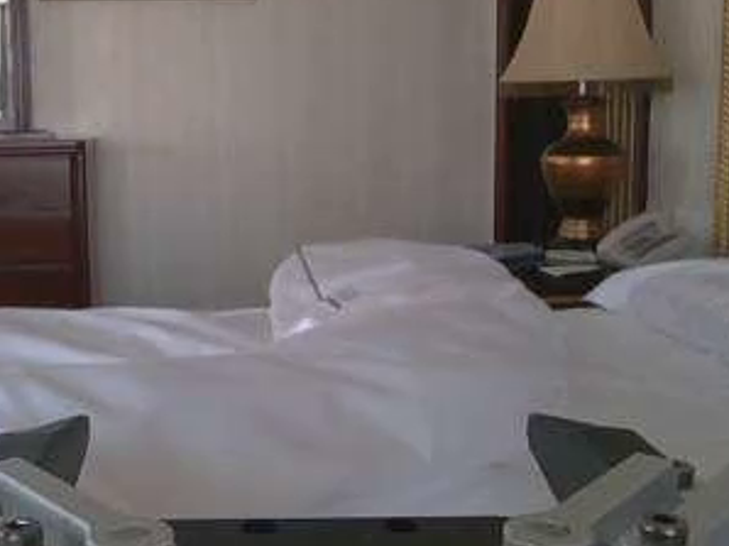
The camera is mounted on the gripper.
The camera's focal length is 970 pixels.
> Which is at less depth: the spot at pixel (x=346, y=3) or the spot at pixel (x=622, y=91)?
spot at pixel (x=622, y=91)
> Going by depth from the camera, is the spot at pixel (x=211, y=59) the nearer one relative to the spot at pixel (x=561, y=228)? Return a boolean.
False
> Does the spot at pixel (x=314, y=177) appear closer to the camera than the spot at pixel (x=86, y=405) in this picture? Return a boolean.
False
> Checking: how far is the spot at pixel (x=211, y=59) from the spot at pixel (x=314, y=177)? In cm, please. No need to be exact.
60
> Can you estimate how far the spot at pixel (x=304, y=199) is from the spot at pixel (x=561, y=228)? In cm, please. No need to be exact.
135
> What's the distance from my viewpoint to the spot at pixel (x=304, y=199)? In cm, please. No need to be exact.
372
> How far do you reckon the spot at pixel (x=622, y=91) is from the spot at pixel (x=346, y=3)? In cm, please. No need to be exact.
127
